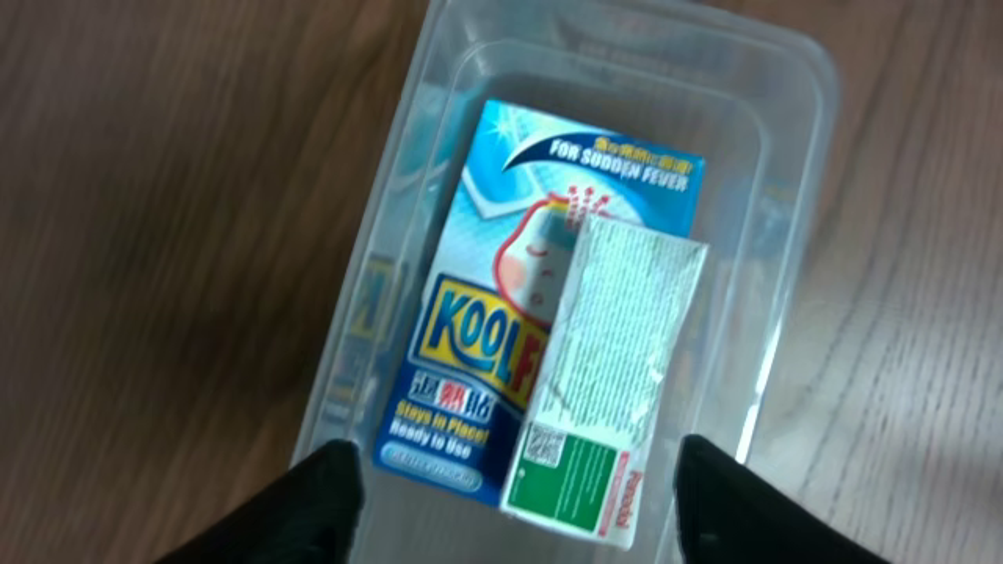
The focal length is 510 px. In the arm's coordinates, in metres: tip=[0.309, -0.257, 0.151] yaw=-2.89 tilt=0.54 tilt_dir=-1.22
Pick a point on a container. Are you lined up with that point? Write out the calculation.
Container: at (680, 75)
Where the gripper would land: (521, 385)
Gap right in the image ~ 0.080 m
Gap up in the image ~ 0.154 m
Image right, in the arm's axes = (cos(yaw), sin(yaw)) = (cos(-2.89), sin(-2.89)) = (-0.969, -0.249)
Image up, in the arm's axes = (-sin(yaw), cos(yaw)) = (0.249, -0.969)
Move = gap right * image right + gap up * image up = 0.080 * (-0.969, -0.249) + 0.154 * (0.249, -0.969) = (-0.039, -0.169) m
Target = tip + move = (0.309, -0.257) + (-0.039, -0.169) = (0.270, -0.426) m
Distance to move = sqrt((-0.039)**2 + (-0.169)**2) = 0.173 m
Lined up (within 0.02 m)? 0.173 >= 0.02, so no
